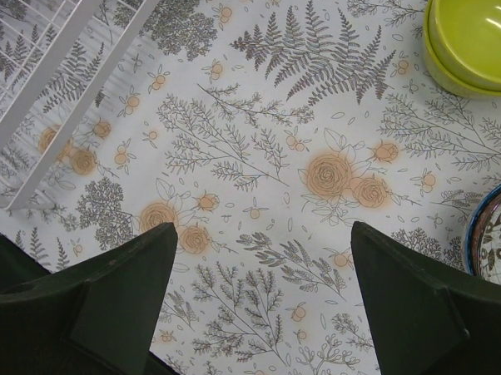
**Give me the range from the camera to the patterned blue-rimmed bowl at (468, 252). (Unit: cm) Round it. Reply in plain English.**
The patterned blue-rimmed bowl at (468, 252) sits 23 cm from the camera.

**Give me the range from the camera to the lime green bowl at (480, 23). (Unit: cm) Round it. Reply in plain English.**
The lime green bowl at (480, 23) sits 26 cm from the camera.

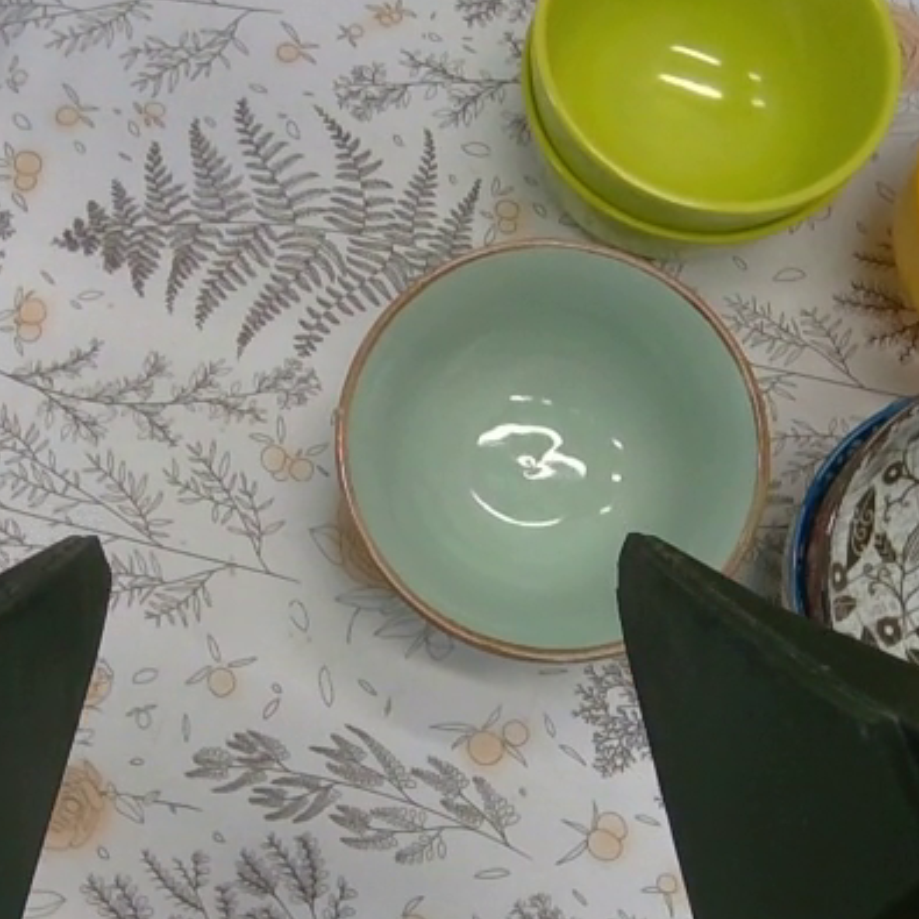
**Give me the range from the camera to the patterned blue-rimmed bowl at (794, 568). (Unit: cm) Round it. Reply in plain English.**
The patterned blue-rimmed bowl at (794, 568) sits 25 cm from the camera.

**Give me the range from the camera to the lime green bowl at (717, 57). (Unit: cm) Round it. Reply in plain English.**
The lime green bowl at (717, 57) sits 31 cm from the camera.

